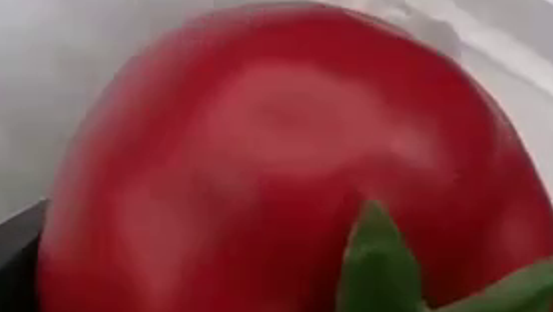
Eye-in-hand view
**Work out how far the spot at pixel 204,83 is from the red tomato seen at 304,233. In inches, please. Leave out the unit.**
0.7

**which one closer to camera, the red tomato seen at 304,233 or the spot at pixel 544,133?**
red tomato seen at 304,233

**Find the distance between the spot at pixel 368,43 and the camera. In inches, please. Leave out the unit.**
2.8

**please estimate depth for the spot at pixel 296,121
In inches, please. Leave out the unit.**
2.6

**Relative to the camera, is the spot at pixel 50,153 nearer than the spot at pixel 302,75? True or false?**
False.

**Along the viewing direction, how far away is the spot at pixel 204,83, in inches? Leave out the unit.**
2.6

